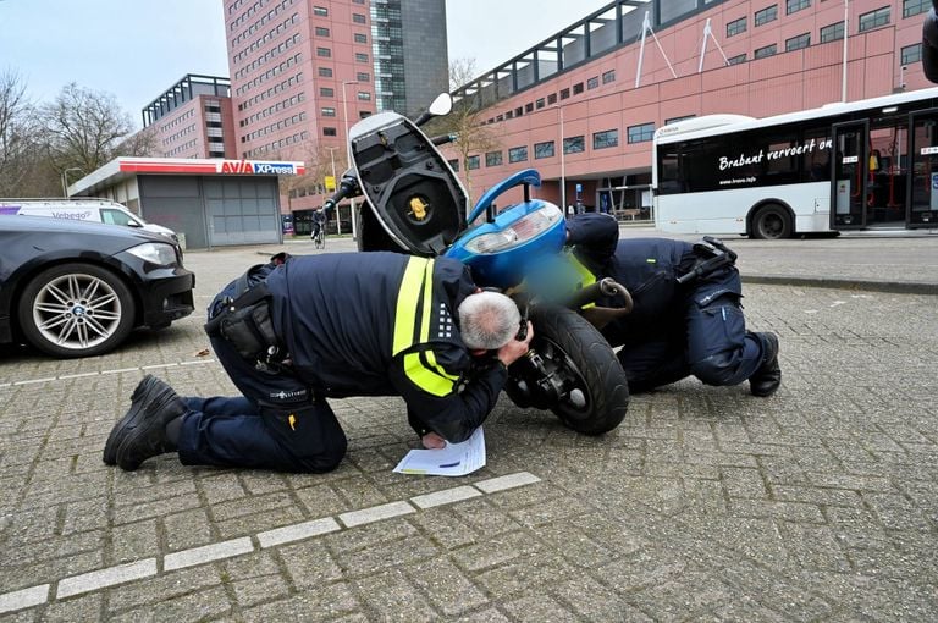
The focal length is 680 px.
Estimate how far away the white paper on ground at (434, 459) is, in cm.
291.0
